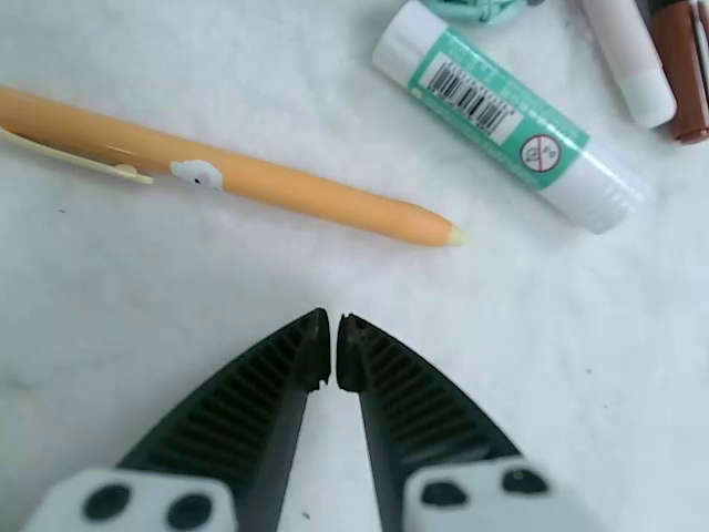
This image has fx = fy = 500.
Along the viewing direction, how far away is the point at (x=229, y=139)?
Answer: ~0.145 m
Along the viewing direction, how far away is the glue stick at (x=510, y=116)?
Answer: ~0.141 m
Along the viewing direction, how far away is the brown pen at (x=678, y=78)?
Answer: ~0.155 m
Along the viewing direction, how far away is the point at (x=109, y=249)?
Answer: ~0.139 m
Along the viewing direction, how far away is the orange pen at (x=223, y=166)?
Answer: ~0.131 m
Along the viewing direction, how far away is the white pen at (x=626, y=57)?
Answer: ~0.152 m
